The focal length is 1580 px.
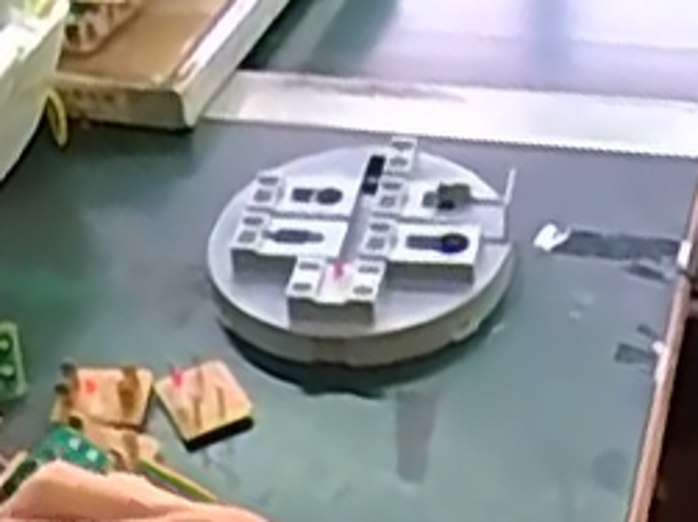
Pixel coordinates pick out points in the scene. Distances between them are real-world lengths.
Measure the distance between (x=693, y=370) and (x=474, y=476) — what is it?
1.282ft

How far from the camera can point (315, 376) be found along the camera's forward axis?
1.679 feet

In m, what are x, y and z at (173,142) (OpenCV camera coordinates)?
(-0.070, -0.047, 0.632)

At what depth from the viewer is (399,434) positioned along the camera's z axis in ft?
1.628

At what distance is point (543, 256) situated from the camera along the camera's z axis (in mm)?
553

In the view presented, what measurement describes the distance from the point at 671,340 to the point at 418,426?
9.0 cm

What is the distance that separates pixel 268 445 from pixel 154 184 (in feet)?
0.473

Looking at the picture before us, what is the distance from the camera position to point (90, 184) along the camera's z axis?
0.616m

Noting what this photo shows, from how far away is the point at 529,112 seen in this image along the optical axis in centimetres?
63.7

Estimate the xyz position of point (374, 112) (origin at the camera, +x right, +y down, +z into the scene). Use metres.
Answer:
(0.010, -0.060, 0.639)

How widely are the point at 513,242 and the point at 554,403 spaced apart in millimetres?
75

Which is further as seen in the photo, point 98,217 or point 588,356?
point 98,217

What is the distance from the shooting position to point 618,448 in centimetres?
47.7

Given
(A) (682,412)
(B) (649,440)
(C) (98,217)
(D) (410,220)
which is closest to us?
(B) (649,440)

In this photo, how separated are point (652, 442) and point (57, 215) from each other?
248mm

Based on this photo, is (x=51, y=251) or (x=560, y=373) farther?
(x=51, y=251)

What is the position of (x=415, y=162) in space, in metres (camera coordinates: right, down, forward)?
(0.024, -0.035, 0.565)

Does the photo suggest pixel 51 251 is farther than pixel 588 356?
Yes

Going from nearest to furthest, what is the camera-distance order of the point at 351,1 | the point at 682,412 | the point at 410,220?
the point at 410,220, the point at 351,1, the point at 682,412

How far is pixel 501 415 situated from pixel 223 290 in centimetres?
10.6

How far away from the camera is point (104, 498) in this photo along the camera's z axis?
0.365 meters

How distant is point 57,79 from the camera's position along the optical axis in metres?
0.623

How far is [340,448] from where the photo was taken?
501 millimetres
